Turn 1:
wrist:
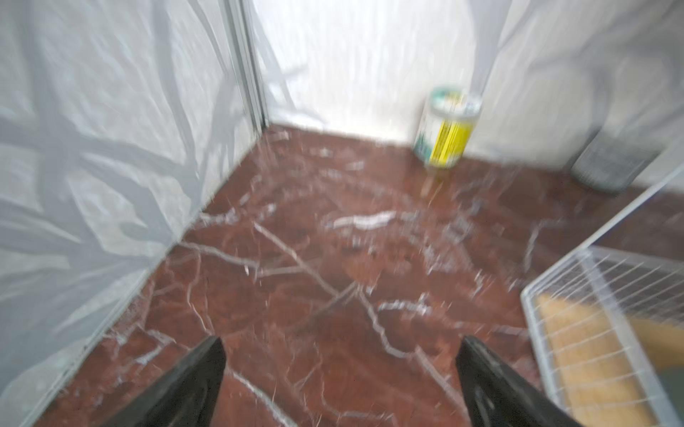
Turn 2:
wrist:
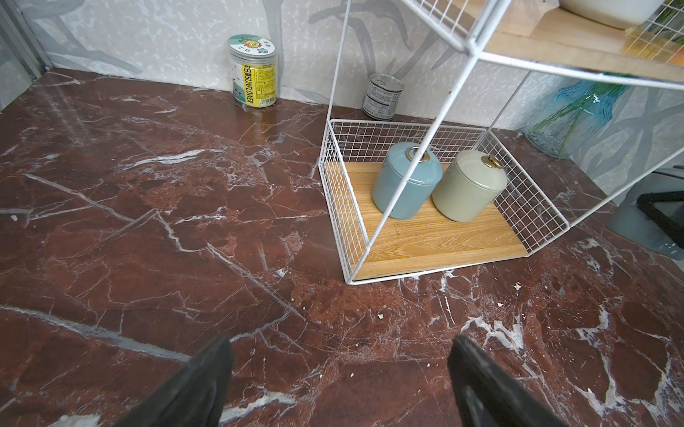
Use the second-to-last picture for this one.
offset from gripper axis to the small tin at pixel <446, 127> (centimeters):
15.9 to the right, 3.2 up
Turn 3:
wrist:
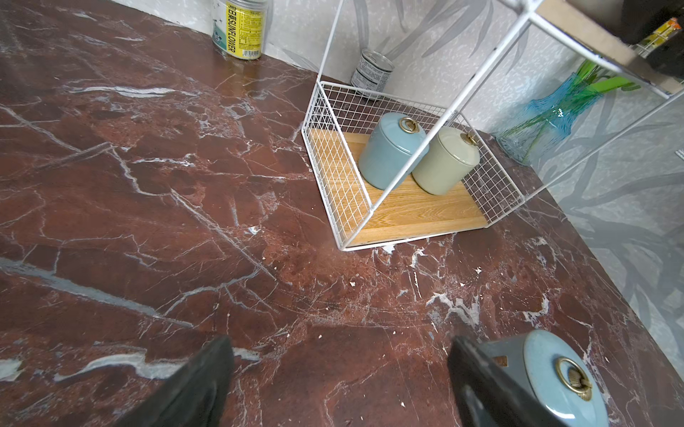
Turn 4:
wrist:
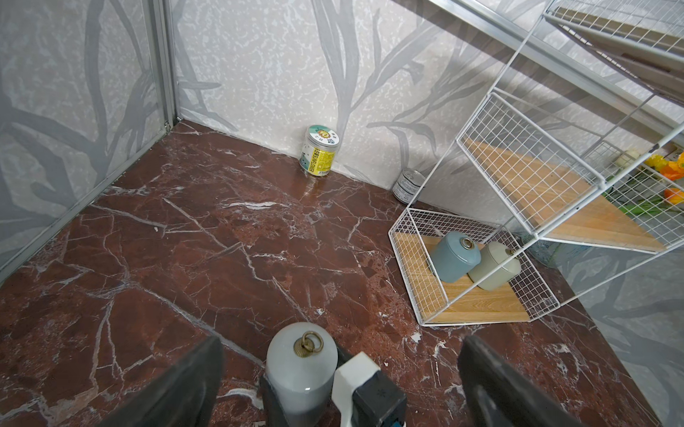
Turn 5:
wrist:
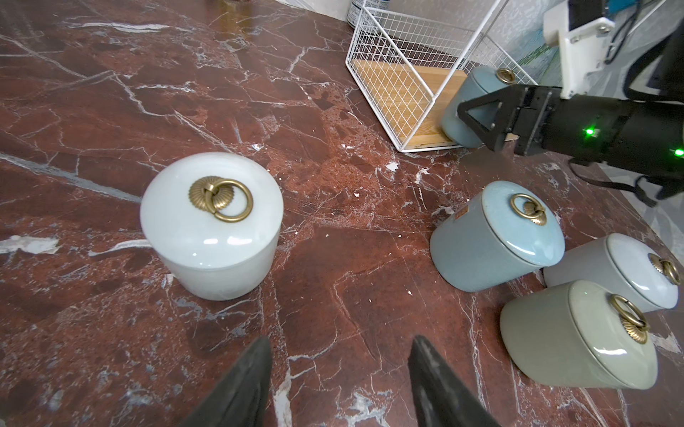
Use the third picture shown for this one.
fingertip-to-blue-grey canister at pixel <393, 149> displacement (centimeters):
6.6 to the right, 1.9 up, 23.6 forward
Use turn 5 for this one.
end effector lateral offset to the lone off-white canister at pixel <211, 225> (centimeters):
6.6 to the left
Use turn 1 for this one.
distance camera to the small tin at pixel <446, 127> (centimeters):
35.9
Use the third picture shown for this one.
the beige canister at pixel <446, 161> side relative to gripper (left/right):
right
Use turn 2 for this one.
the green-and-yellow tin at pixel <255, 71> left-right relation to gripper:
left
